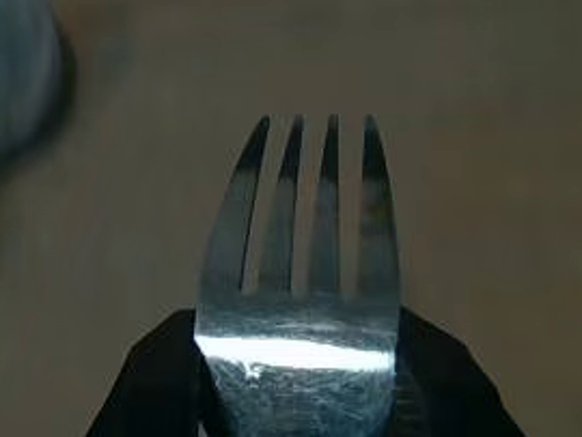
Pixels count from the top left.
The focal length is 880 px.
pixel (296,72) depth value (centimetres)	23.0
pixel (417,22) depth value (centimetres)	23.8
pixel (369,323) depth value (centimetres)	9.6
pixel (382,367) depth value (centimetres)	9.3
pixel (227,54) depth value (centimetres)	24.0
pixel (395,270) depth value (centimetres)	10.3
